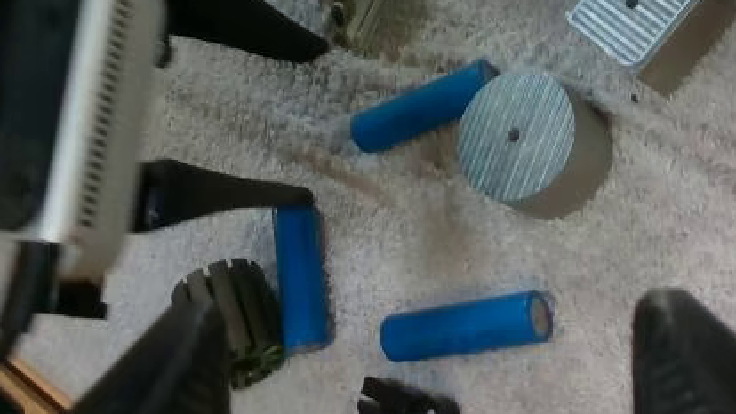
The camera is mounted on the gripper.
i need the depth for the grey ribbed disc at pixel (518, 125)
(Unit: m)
Approx. 0.388 m

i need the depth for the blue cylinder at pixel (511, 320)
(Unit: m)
Approx. 0.380 m

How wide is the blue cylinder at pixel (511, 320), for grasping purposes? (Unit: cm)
Approx. 1.8 cm

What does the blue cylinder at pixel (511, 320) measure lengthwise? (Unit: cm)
Approx. 6.7 cm

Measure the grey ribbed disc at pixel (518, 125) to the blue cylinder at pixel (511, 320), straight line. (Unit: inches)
Approx. 2.7 in

